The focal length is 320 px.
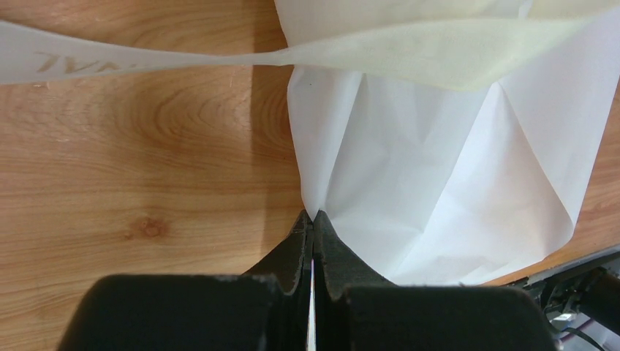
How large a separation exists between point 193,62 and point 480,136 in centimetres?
18.8

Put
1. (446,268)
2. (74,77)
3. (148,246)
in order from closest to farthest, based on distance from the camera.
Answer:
(74,77)
(148,246)
(446,268)

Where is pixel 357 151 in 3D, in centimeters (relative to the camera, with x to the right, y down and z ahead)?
(2.2, -1.4, 16.6)

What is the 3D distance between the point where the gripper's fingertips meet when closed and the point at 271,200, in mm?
23

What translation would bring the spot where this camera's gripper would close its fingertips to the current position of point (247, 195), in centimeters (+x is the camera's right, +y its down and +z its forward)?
(-3.1, -0.9, 0.1)

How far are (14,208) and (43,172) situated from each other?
0.02 metres

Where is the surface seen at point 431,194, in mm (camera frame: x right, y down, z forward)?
(76, 11, 209)

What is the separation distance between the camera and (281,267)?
8.2cm

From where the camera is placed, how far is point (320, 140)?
14.7 cm

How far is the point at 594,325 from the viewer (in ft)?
1.47

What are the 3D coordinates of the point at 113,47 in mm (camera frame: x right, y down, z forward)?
(-69, -45, 106)

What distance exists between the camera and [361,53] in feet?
0.48

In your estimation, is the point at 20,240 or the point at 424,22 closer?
the point at 20,240

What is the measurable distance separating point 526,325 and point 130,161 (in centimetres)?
13.2

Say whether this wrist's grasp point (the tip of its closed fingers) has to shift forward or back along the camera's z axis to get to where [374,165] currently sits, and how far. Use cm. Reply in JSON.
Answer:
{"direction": "forward", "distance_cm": 2.7}

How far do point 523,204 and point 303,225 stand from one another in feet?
0.82

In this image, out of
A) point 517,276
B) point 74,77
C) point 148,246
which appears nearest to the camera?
point 74,77

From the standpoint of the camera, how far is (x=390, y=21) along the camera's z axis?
149mm

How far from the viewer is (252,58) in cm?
12.8

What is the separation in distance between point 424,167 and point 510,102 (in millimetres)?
86

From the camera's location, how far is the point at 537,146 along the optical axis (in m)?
0.25

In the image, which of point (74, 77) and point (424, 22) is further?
point (424, 22)

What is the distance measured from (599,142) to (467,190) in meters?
0.17

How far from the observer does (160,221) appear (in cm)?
13.6

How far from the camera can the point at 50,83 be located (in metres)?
0.10

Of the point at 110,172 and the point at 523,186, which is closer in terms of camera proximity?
the point at 110,172

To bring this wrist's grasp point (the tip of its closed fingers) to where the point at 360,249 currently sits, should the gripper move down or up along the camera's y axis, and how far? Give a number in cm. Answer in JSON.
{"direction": "down", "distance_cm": 2.7}
